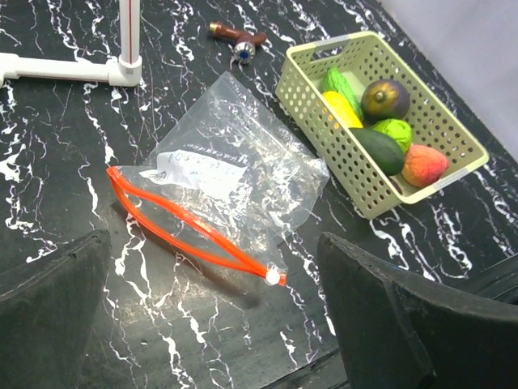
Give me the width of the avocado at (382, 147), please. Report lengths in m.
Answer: 0.038 meters.
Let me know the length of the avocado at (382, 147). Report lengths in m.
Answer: 0.075 meters.
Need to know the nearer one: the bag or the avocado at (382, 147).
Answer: The bag.
